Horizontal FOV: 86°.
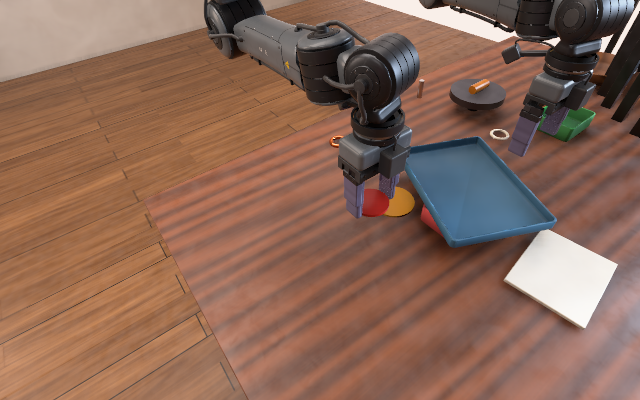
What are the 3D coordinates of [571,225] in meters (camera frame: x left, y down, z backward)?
(-0.545, 0.055, -0.751)

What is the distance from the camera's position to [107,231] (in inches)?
75.81

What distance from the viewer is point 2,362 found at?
1435mm

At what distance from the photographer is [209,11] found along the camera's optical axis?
592mm

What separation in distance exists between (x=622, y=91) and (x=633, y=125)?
4.57 inches

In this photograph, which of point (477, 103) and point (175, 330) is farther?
point (175, 330)

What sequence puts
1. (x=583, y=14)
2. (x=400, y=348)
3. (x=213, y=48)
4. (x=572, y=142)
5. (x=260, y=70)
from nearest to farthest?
(x=583, y=14)
(x=400, y=348)
(x=572, y=142)
(x=260, y=70)
(x=213, y=48)

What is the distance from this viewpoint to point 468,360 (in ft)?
1.852

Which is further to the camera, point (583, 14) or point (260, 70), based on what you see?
point (260, 70)

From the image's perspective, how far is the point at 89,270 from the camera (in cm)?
174.4

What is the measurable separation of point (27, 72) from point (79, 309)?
10.387 ft

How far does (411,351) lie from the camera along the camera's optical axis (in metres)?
0.579

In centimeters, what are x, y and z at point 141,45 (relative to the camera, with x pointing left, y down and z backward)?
(201.5, -174.4, -390.9)

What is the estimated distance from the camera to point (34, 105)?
3.017 m

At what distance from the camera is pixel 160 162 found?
2.350m

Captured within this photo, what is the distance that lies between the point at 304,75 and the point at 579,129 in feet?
2.953

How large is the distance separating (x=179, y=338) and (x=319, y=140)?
42.07 inches

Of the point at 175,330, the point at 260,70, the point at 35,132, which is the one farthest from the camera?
the point at 260,70

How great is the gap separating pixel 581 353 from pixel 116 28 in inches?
180.34

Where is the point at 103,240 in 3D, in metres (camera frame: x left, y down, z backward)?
(1.176, 0.220, -1.880)

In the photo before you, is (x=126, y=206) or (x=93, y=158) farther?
(x=93, y=158)

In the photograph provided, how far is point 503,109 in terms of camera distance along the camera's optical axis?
3.576 feet

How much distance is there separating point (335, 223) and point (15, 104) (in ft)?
11.956
